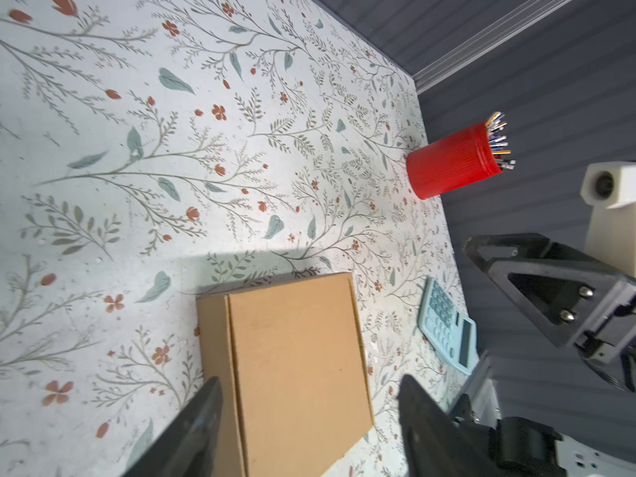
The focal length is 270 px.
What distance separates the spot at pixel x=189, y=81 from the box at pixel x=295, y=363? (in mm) 267mm.
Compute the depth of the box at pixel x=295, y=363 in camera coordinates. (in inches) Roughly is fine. 9in.
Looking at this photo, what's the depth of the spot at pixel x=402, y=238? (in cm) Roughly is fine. 52cm.
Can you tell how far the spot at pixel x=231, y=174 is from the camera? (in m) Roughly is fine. 0.27m.
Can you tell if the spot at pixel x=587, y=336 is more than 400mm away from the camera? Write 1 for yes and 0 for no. 0
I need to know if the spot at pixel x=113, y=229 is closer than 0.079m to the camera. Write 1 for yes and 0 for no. 0
